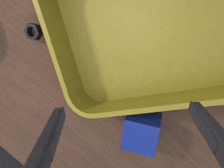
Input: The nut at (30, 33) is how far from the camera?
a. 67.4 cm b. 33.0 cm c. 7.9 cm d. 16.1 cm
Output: b.
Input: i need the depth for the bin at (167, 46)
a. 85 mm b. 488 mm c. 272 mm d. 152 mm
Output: c.
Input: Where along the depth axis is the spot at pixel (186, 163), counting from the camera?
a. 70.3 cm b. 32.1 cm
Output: b.
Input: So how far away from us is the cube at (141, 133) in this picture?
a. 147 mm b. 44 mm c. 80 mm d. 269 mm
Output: d.
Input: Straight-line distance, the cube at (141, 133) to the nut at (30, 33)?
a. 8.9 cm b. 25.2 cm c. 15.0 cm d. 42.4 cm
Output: b.
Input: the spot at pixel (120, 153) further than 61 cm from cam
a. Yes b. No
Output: b.
